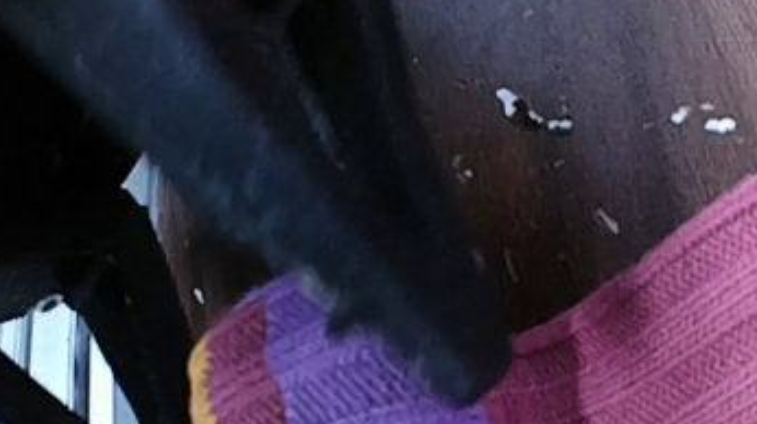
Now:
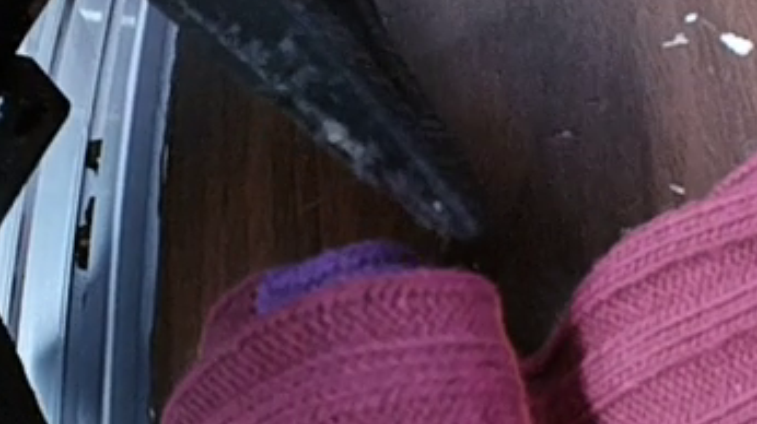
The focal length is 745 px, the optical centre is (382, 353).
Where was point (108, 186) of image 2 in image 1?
hidden
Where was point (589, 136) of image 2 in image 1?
out of view
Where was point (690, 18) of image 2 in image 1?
out of view
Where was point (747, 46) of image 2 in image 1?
out of view
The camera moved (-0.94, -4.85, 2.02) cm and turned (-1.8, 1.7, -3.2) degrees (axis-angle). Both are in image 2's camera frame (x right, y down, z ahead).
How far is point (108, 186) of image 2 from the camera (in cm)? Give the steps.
In image 1: hidden, so can't triangulate
Depth by eye ≈ 17.9 cm
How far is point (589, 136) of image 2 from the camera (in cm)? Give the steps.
In image 1: out of view, so can't triangulate
Depth by eye ≈ 11.4 cm
